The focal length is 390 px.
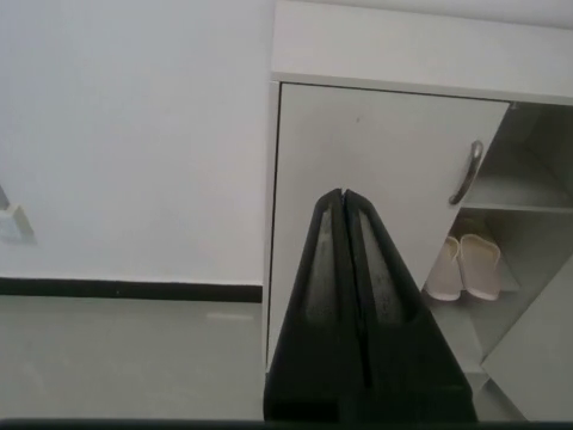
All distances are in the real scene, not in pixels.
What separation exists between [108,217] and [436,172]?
76.1cm

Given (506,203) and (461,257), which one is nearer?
(506,203)

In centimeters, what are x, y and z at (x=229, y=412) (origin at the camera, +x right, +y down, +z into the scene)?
(-13.2, 46.3, 91.8)

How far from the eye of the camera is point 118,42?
67.2 cm

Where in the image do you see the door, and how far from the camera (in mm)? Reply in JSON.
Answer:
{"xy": [373, 179], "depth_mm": 484}

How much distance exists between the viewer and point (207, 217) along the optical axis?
938 millimetres

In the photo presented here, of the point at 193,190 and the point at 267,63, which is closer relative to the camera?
the point at 267,63

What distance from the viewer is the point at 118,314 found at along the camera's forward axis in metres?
1.099

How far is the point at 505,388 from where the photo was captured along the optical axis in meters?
0.837

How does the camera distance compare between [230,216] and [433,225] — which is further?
[230,216]

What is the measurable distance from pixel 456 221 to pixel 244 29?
618 millimetres

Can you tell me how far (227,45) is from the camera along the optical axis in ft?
2.202

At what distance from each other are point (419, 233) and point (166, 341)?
0.775 meters

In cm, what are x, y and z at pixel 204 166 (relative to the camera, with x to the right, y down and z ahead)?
(-17.1, -10.2, 83.9)

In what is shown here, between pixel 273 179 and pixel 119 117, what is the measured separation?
448 millimetres

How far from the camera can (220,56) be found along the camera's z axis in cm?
68.4

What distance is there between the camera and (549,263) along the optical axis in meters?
0.708

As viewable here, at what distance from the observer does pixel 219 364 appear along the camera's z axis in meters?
1.017
